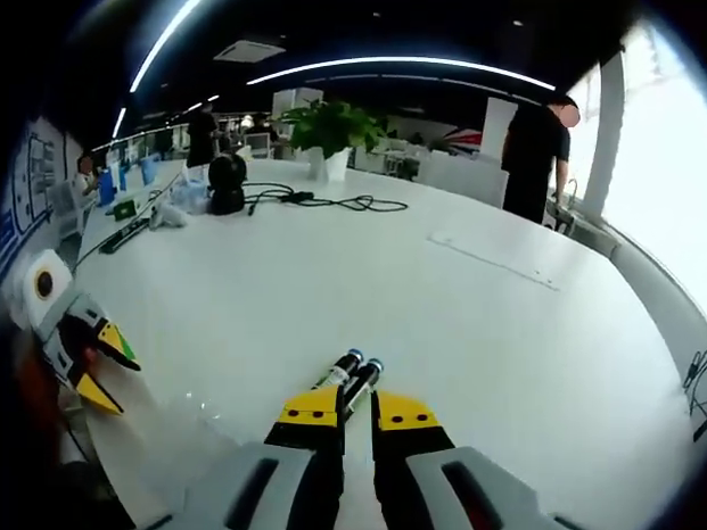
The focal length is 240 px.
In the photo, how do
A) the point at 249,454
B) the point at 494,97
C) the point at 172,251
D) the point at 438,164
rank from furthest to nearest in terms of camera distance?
the point at 494,97 → the point at 438,164 → the point at 172,251 → the point at 249,454

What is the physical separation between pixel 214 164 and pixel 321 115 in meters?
0.40

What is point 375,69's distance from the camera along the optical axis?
3.93m

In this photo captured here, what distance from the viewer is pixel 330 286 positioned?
0.29 meters

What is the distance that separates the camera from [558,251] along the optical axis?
515mm

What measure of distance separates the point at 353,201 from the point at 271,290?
1.336 ft

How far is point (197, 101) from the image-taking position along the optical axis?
4190 millimetres

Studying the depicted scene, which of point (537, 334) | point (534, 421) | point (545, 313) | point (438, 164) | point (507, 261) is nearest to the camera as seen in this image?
point (534, 421)

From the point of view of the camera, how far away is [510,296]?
0.997 feet

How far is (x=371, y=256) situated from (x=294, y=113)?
0.66 m

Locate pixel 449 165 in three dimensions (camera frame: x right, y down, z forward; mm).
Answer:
(524, -559, 1176)

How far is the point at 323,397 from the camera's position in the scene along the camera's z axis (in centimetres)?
8.9

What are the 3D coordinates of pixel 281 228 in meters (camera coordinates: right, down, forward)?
(-0.137, -0.071, 0.440)

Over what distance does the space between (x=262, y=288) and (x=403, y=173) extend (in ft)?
11.95

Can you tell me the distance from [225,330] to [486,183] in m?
1.31

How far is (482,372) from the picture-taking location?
0.19m

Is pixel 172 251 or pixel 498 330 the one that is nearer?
pixel 498 330

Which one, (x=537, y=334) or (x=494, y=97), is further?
(x=494, y=97)

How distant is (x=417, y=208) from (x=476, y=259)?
0.28 metres

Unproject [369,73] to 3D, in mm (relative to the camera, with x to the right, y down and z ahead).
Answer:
(285, -4326, 4112)

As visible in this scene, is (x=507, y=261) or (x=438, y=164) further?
(x=438, y=164)

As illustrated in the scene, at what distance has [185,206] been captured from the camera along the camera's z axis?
19.39 inches

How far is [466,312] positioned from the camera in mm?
268
